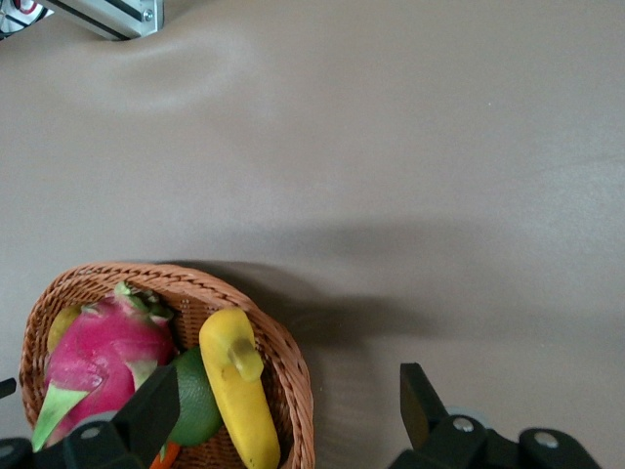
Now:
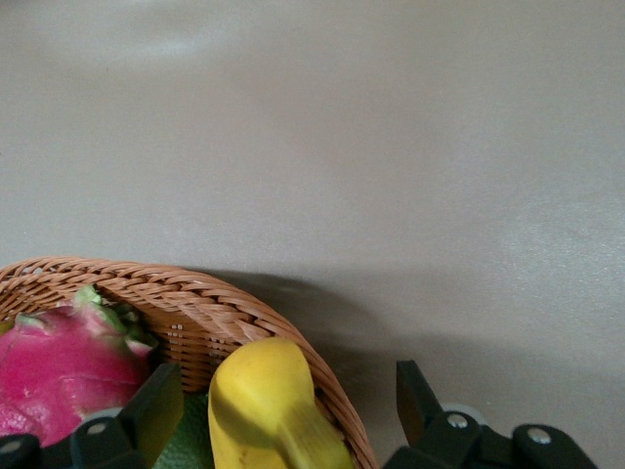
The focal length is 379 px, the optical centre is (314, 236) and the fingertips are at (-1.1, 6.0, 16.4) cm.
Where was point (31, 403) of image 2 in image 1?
[97, 357]
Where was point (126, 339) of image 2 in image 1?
[150, 315]
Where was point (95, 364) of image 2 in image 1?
[131, 333]
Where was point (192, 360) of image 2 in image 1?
[198, 322]
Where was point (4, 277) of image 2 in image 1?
[67, 276]
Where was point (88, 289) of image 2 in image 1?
[121, 285]
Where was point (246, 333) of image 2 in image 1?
[224, 304]
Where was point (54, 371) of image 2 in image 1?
[107, 339]
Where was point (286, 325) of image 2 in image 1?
[243, 298]
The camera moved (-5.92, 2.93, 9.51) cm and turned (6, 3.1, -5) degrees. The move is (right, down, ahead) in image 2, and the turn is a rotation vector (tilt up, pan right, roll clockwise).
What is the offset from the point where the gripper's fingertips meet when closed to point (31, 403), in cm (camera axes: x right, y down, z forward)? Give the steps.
In image 1: (97, 357)
Lens distortion: small, but the parallax is too slight for a reliable depth
Estimated depth ≈ 18.8 cm
Right of the camera ≈ -14.2 cm
Down from the camera ≈ 8.4 cm
Offset = (right, down, depth) - fingertips = (-14.2, 8.4, 18.8) - (-1.1, 6.0, 16.4) = (-13.1, 2.4, 2.4) cm
Between the fingers? no
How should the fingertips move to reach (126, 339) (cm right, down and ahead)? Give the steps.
In image 1: (150, 315)
Lens distortion: small
Corrected for the turn = (150, 315) rotated by (-6, -3.1, 5) degrees = (112, 344)
Disparity in x = 112 - 126 = -14 px
Pixels from centre = 112 - 314 = -202 px
Depth = (focal length * move right - pixels from centre * move ahead) / disparity = (379 * (-5.92) - (-202) * 9.51) / (-14) = (-2243.68 - (-1921.02)) / (-14) = -322.66 / (-14) = 23.0 cm
Right of the camera ≈ -11.6 cm
Down from the camera ≈ 6.3 cm
Offset = (right, down, depth) - fingertips = (-11.6, 6.3, 23.0) - (-1.1, 6.0, 16.4) = (-10.5, 0.3, 6.6) cm
Between the fingers? no
